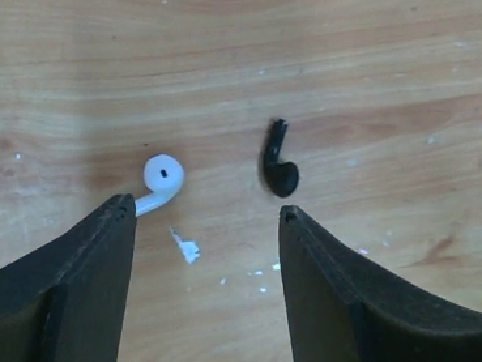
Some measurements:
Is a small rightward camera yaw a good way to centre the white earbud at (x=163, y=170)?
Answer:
no
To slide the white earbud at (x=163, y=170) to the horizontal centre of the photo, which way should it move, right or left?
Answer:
right
